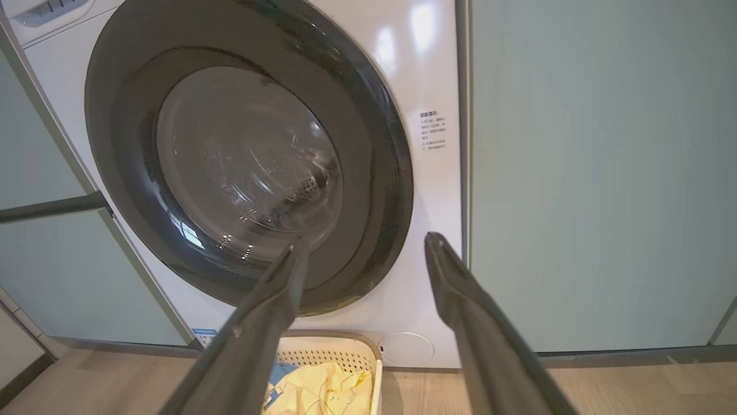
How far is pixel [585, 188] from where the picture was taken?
13.9 in
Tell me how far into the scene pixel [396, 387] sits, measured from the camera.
22.7 in
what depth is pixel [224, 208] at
18.4 in
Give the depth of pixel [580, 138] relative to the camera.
12.9 in
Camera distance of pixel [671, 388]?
19.0 in
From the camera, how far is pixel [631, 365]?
21.0 in
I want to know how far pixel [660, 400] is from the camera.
18.4 in
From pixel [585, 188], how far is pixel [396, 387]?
19.8 in
